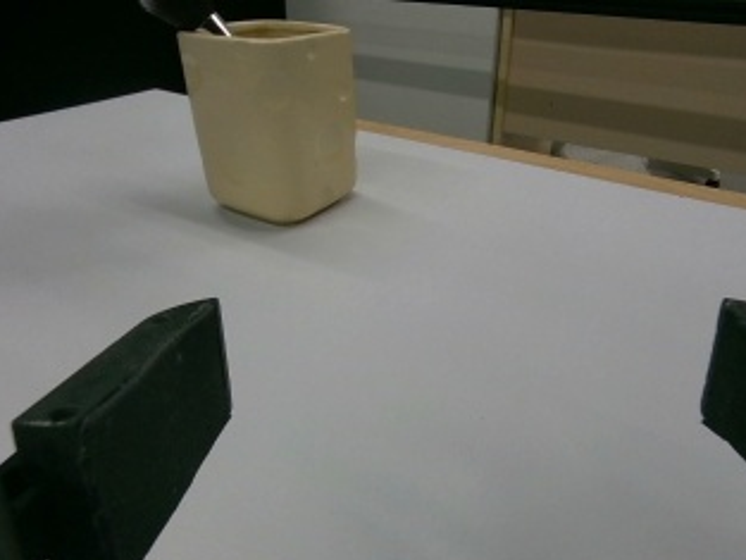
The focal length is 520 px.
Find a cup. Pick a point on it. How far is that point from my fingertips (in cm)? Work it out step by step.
Where the fingertips would meet: at (459, 315), depth ≈ 11.2 cm
Cup: at (270, 75), depth ≈ 27.6 cm
Forward = object depth - fingertip depth = 27.6 - 11.2 = 16.4 cm
Right of the fingertips ≈ -8.8 cm
Down from the fingertips ≈ -11.9 cm
Total distance = √(forward² + right² + down²) = √(16.4² + (-8.8)² + (-11.9)²) = 22.1 cm
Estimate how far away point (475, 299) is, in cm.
26.6
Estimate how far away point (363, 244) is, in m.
0.31
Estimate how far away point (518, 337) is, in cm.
24.0
